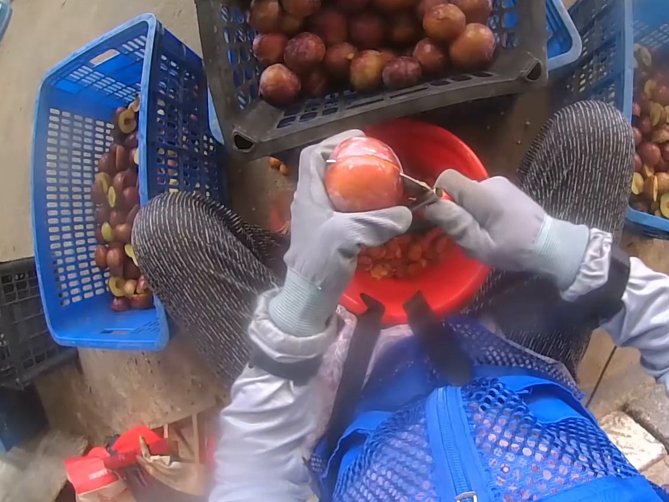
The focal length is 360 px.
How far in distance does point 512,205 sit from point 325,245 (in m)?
0.141

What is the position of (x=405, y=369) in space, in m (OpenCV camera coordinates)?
(0.070, 0.124, 0.357)

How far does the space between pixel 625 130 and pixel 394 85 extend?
27.5cm

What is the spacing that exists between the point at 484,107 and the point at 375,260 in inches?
15.70

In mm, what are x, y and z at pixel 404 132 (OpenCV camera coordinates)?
(98, -172, 498)

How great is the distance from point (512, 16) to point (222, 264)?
42.2 centimetres

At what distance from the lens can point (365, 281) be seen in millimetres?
638

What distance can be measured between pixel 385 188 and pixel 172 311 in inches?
9.66

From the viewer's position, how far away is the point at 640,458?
38.4 centimetres

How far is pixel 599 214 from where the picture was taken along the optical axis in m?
0.269

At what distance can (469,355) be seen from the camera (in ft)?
1.087

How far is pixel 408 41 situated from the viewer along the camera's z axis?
1.474 ft

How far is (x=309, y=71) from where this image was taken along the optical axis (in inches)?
17.59

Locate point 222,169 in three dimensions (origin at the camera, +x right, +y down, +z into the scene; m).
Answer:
(-0.253, -0.173, 0.757)

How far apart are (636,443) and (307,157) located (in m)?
0.728

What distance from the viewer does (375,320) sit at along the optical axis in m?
0.449

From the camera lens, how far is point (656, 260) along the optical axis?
63.2 centimetres

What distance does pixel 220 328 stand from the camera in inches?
13.36
